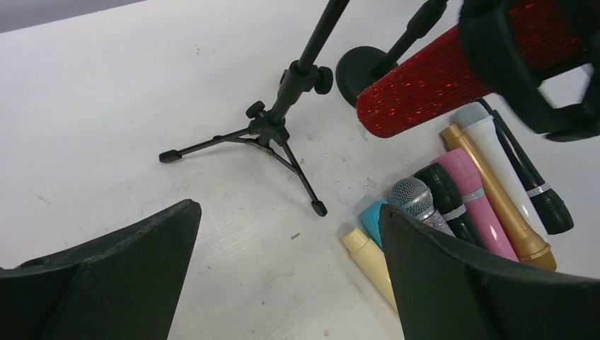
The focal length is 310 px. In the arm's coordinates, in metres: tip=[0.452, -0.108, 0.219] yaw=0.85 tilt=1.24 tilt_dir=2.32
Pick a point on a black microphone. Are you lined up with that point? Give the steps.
Black microphone: pixel (434, 176)
Going straight down, the gripper lands at: (240, 248)
Offset right in the image ≈ 0.236 m
Offset up in the image ≈ 0.095 m
Image right, in the arm's axes = (cos(yaw), sin(yaw)) = (cos(0.85), sin(0.85)) = (0.660, 0.751)
Image up, in the arm's axes = (-sin(yaw), cos(yaw)) = (-0.751, 0.660)
Move = offset right × image right + offset up × image up = 0.236 × (0.660, 0.751) + 0.095 × (-0.751, 0.660) = (0.084, 0.240) m
Target = tip + move = (0.452, -0.108) + (0.084, 0.240) = (0.536, 0.132) m
Distance to move = √(0.084² + 0.240²) = 0.254 m
Lined up (within 0.02 m)? 0.254 ≥ 0.02, so no
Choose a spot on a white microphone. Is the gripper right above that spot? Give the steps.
White microphone: pixel (471, 117)
Going straight down, the gripper lands at: (240, 248)
Offset right in the image ≈ 0.315 m
Offset up in the image ≈ 0.194 m
Image right, in the arm's axes = (cos(yaw), sin(yaw)) = (cos(0.85), sin(0.85)) = (0.660, 0.751)
Image up, in the arm's axes = (-sin(yaw), cos(yaw)) = (-0.751, 0.660)
Move = offset right × image right + offset up × image up = 0.315 × (0.660, 0.751) + 0.194 × (-0.751, 0.660) = (0.062, 0.365) m
Target = tip + move = (0.452, -0.108) + (0.062, 0.365) = (0.514, 0.257) m
Distance to move = √(0.062² + 0.365²) = 0.370 m
Lined up (within 0.02 m)? 0.370 ≥ 0.02, so no
